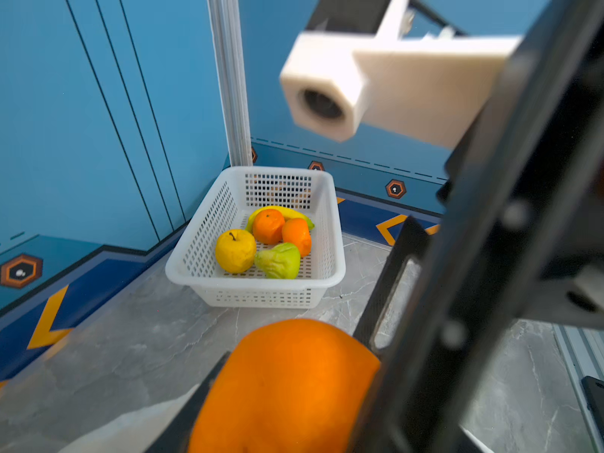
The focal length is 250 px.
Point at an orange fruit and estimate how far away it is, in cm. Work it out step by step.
Location: (296, 233)
Endpoints: (282, 237), (310, 237)
Size in pixels = 310 - 282 = 28 px
Physical size ≈ 5.8 cm
Depth = focal length * physical size / size in pixels = 250 * 5.8 / 28 = 51.8 cm
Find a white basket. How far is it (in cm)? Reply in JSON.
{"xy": [245, 189], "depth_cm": 63.6}
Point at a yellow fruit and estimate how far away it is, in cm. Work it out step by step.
Location: (236, 247)
Endpoints: (215, 251), (255, 251)
Size in pixels = 255 - 215 = 40 px
Physical size ≈ 7.1 cm
Depth = focal length * physical size / size in pixels = 250 * 7.1 / 40 = 44.4 cm
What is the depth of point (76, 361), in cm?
36.2
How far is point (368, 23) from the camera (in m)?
0.089
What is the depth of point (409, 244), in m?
0.134
